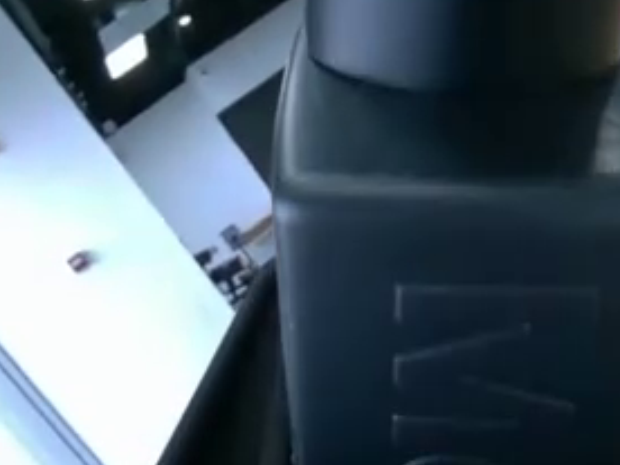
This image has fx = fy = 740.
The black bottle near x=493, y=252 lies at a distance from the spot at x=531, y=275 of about 0.4cm.
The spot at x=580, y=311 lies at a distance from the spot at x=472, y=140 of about 1.7cm.
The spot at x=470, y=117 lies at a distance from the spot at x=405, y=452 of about 3.3cm.
